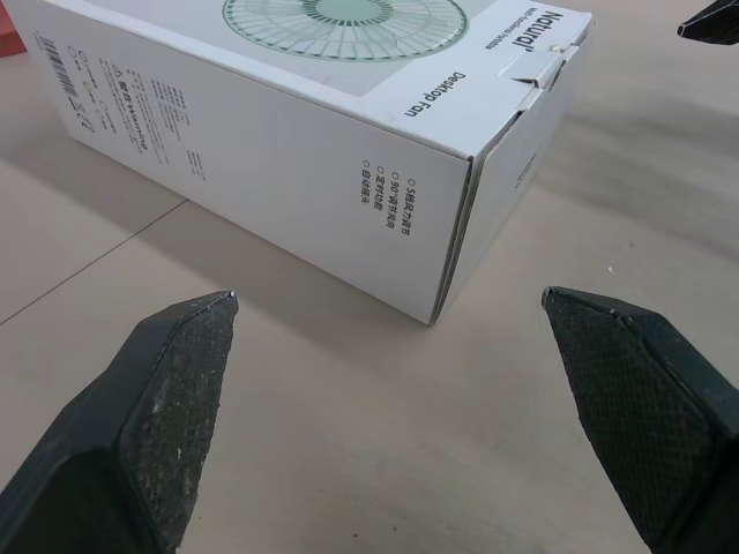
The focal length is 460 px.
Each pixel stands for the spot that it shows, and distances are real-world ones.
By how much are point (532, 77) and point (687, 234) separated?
139mm

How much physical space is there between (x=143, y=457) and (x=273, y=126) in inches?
5.33

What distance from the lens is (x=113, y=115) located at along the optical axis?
9.04 inches

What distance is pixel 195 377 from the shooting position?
7.6 cm

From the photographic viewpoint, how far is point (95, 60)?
0.204m

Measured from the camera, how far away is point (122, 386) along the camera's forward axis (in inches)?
2.37

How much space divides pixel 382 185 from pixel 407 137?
0.022 meters

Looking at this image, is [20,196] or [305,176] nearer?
[305,176]

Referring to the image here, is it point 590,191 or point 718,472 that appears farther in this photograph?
point 590,191

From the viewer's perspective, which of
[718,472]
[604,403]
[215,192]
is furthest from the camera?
[215,192]

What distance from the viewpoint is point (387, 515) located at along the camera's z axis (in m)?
0.142

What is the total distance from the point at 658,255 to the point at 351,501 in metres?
0.195

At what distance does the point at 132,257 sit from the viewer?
0.219 meters

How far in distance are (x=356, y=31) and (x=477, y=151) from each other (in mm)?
94

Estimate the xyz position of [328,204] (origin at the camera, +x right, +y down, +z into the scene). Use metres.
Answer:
(-0.016, -0.028, 0.181)

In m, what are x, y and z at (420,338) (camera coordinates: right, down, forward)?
(0.021, 0.026, 0.189)

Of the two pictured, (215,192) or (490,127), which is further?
(215,192)

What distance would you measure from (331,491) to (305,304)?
81 millimetres

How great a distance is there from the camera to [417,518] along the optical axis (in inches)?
5.56

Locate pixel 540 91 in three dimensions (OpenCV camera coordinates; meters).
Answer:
(0.065, -0.071, 0.173)

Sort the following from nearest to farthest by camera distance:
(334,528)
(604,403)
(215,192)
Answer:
(604,403) < (334,528) < (215,192)

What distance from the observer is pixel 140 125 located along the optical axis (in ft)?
0.725

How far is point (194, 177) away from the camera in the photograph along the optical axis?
0.226 m
